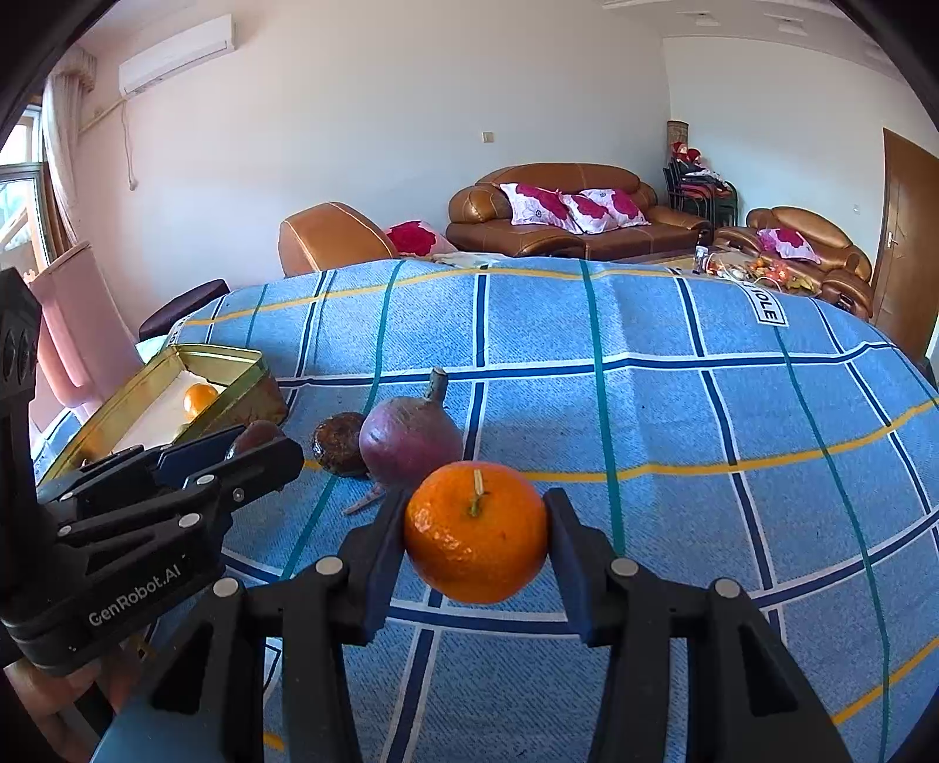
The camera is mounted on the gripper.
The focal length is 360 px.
If depth is the z coordinate along the optical axis, pointing away from the lens, is the depth of the orange seen at (476, 532) higher than that of the purple turnip seen at (411, 438)? Answer: No.
If a fog effect that thickens with distance were added to this image, which of the purple turnip seen at (411, 438) or the orange seen at (476, 532) would stay more clearly visible? Answer: The orange.
